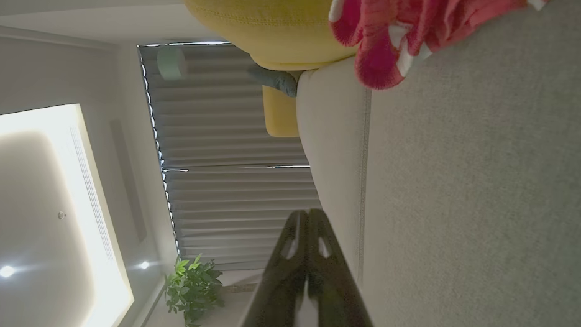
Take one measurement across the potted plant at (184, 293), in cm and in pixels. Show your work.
Real span ≈ 69.3 cm
Opposite edges: (168, 308), (214, 269)
Apparent span = sqrt((214 - 168)^2 + (308 - 269)^2) = 60 px
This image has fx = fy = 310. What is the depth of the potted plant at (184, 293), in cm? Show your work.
Distance = focal length * real span / apparent span = 310 * 69.3 / 60 = 358.1 cm
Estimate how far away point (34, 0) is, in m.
1.552
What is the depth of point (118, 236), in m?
3.456
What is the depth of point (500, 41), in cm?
15.0
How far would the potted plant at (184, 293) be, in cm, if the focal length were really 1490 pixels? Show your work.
Distance = focal length * real span / apparent span = 1490 * 69.3 / 60 = 1721.0 cm
